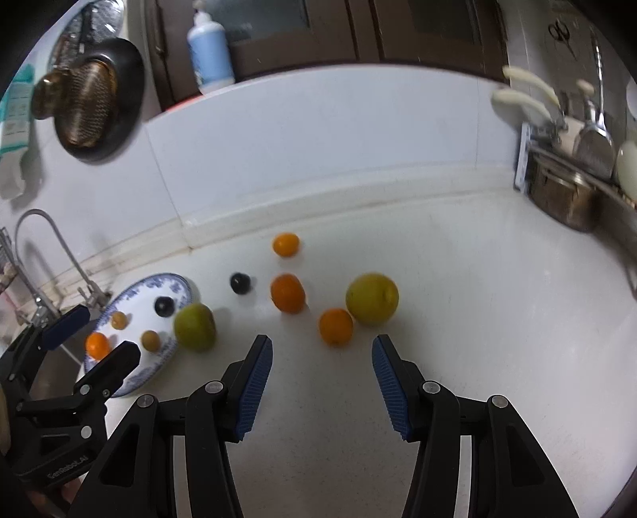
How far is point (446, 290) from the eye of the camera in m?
0.25

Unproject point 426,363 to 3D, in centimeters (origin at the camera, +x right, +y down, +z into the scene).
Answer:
(9.0, 7.7, 18.9)

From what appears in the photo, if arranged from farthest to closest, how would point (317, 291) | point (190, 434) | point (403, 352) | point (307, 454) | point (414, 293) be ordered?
1. point (317, 291)
2. point (414, 293)
3. point (403, 352)
4. point (307, 454)
5. point (190, 434)

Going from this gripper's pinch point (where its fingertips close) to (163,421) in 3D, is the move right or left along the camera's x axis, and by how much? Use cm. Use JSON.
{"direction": "left", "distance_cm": 5.4}

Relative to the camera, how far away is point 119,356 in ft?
0.32

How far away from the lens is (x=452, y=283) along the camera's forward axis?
25.2 centimetres

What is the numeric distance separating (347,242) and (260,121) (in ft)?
0.74

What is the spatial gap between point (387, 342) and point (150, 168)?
0.43 m

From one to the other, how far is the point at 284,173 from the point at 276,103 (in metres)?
0.12

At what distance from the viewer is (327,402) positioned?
0.585 feet

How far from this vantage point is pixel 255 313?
0.27 m

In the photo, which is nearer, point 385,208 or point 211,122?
point 211,122

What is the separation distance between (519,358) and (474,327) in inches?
2.35

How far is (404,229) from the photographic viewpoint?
1.139 feet

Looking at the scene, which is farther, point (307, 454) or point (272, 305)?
point (272, 305)

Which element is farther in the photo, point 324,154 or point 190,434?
point 324,154

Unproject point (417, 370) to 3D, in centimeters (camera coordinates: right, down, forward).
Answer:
(3.7, 3.8, 8.6)

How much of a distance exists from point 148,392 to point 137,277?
27.1 cm

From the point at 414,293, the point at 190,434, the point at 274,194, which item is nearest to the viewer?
the point at 190,434

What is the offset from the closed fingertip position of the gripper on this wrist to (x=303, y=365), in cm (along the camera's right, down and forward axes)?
(-1.7, 4.5, 7.9)

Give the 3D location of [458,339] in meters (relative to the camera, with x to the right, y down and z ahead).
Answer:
(0.127, 0.061, 0.199)

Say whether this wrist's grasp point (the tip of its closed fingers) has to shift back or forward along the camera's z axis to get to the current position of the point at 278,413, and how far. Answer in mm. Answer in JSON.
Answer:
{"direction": "forward", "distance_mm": 46}

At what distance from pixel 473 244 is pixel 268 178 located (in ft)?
1.08

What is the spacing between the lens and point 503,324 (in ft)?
0.65

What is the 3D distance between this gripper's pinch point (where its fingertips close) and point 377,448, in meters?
0.10

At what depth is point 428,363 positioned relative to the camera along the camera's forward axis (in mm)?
189

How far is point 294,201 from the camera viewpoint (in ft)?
1.27
